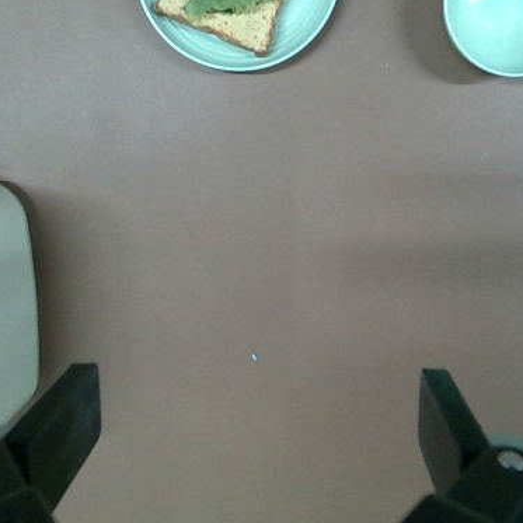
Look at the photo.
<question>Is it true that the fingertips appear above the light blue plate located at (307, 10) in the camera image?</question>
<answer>no</answer>
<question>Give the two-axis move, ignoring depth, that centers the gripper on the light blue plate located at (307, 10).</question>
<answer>right: 2.2 cm, then up: 20.8 cm</answer>
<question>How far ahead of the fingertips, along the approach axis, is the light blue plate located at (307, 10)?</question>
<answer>39.0 cm</answer>
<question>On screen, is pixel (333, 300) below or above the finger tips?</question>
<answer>above</answer>
